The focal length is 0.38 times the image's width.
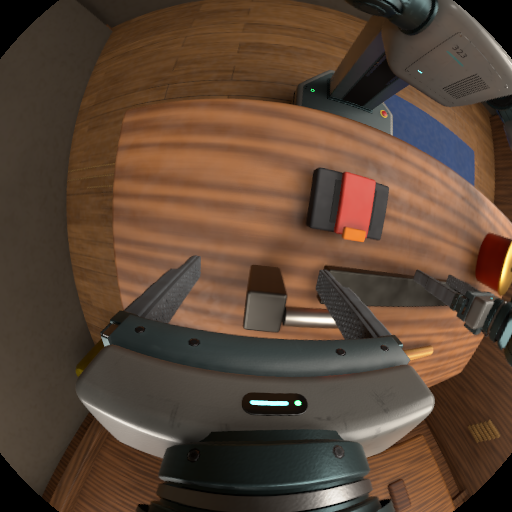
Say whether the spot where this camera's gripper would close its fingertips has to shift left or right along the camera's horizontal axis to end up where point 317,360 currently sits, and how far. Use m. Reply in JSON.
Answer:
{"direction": "right", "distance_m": 0.019}

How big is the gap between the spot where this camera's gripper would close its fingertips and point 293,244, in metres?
0.151

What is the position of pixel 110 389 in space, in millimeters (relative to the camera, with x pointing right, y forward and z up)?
(-42, 36, -39)

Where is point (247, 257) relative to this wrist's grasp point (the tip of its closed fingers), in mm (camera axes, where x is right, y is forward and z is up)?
(-19, 141, 16)

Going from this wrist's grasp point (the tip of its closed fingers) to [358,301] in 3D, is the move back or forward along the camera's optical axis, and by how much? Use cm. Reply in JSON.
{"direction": "back", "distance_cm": 7.1}

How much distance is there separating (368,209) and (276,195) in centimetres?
15.5

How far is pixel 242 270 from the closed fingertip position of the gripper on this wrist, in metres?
0.151

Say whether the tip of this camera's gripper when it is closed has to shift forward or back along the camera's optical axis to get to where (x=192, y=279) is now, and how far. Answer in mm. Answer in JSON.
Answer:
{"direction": "back", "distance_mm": 29}

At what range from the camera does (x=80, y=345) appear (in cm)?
129.3

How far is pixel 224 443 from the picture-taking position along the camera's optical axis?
0.028 m

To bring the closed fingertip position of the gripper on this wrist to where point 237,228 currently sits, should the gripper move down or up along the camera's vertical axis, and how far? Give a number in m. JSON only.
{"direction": "up", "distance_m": 0.066}

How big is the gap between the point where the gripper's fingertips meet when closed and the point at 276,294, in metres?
0.038

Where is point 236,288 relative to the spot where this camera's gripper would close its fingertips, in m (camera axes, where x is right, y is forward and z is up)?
(-0.041, 0.159, -0.043)

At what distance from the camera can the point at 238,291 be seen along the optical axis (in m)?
0.368

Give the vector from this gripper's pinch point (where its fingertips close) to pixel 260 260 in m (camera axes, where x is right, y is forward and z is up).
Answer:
(0.004, 0.142, 0.011)

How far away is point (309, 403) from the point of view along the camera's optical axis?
44mm

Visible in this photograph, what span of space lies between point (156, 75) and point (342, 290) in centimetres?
166.3

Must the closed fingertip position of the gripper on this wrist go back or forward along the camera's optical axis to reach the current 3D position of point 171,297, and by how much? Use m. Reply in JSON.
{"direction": "back", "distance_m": 0.080}

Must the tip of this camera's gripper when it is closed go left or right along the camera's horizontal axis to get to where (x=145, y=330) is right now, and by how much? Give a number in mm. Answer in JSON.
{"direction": "left", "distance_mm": 49}

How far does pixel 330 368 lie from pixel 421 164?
46.4cm
